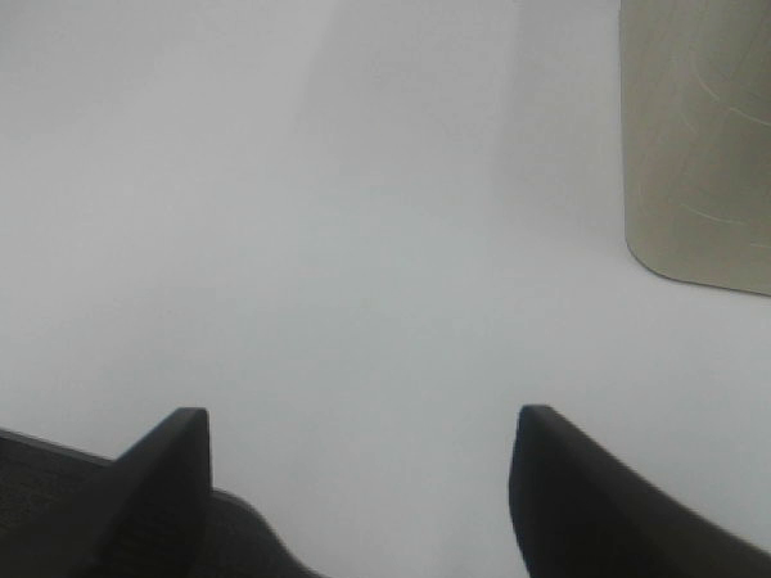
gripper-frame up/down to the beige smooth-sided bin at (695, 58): 6 centimeters up
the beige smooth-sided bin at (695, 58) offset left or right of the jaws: 15 centimeters to the right
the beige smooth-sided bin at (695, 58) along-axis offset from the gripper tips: 20 centimeters
